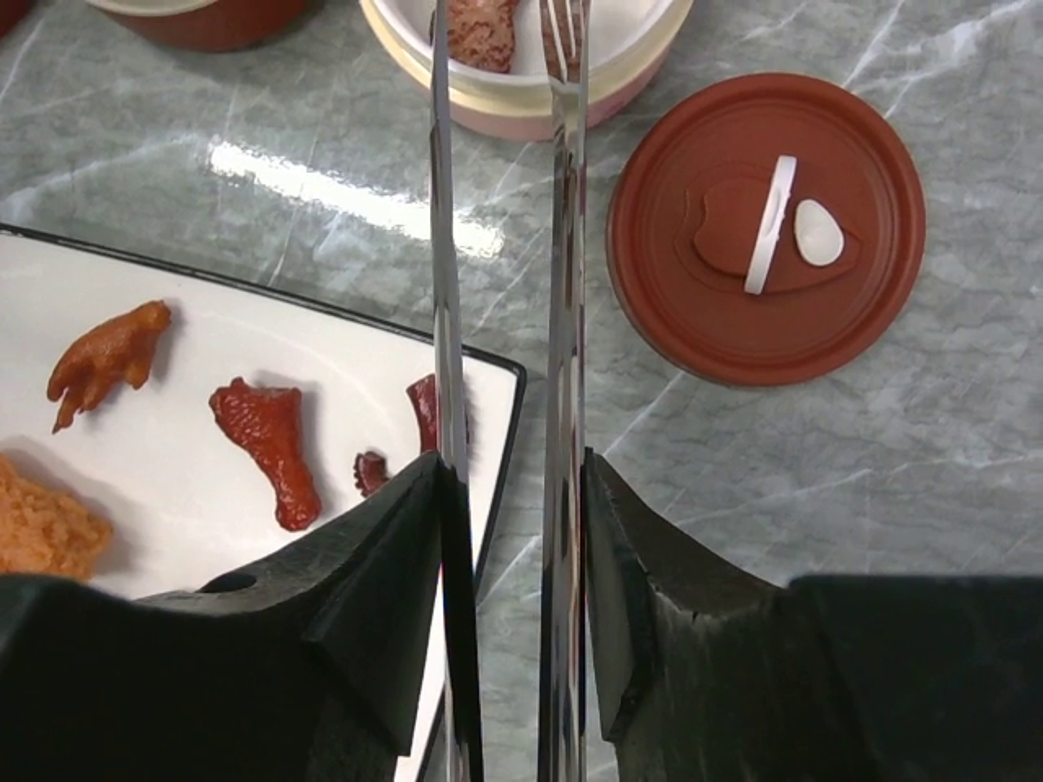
Question: Is the width of the red lid at pixel (690, 196) above 15 cm? Answer in JSON.
Answer: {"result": false}

Question: Work out how far the plate at pixel (150, 460) is from the camera's viewpoint. Report lengths in cm. Answer in JSON.
Answer: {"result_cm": 26.2}

Question: Estimate how far the plate at pixel (150, 460) lies from the red lid at pixel (690, 196) in the physical scene. Report lengths in cm. Answer in JSON.
Answer: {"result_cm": 23.9}

